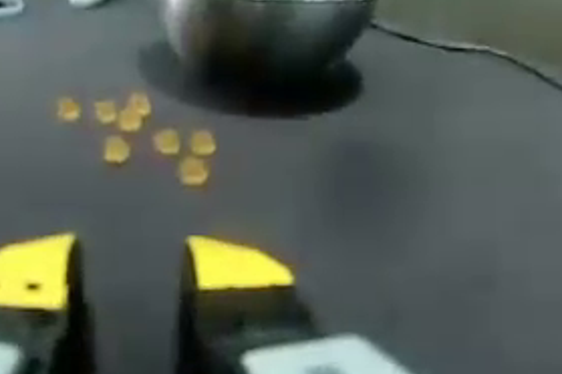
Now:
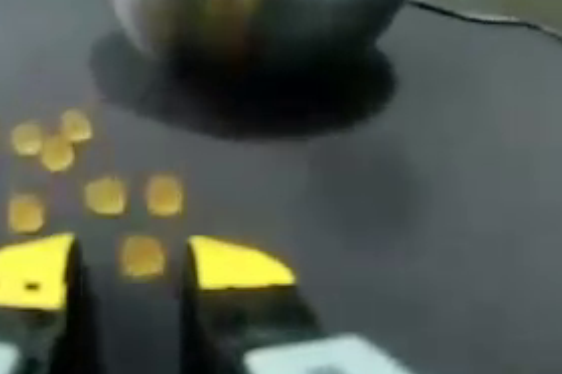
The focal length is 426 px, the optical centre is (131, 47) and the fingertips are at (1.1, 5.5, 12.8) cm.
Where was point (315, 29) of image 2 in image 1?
[302, 47]
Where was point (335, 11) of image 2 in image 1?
[317, 38]
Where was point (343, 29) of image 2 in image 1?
[320, 47]
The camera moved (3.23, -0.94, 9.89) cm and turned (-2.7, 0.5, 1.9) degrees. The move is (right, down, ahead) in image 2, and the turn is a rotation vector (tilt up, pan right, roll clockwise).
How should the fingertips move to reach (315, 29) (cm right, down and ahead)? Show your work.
Same point in image 1: (302, 47)
Lens distortion: too large to triangulate
Depth ≈ 15.6 cm
Right of the camera ≈ 7.2 cm
Down from the camera ≈ -0.7 cm
Offset = (right, down, depth) − fingertips = (7.2, -0.7, 15.6) − (1.1, 5.5, 12.8) = (6.1, -6.2, 2.8) cm
Between the fingers? no
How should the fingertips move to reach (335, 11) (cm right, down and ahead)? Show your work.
Same point in image 1: (317, 38)
Lens distortion: too large to triangulate
Depth ≈ 15.1 cm
Right of the camera ≈ 7.9 cm
Down from the camera ≈ -1.4 cm
Offset = (right, down, depth) − fingertips = (7.9, -1.4, 15.1) − (1.1, 5.5, 12.8) = (6.8, -6.9, 2.3) cm
Between the fingers? no
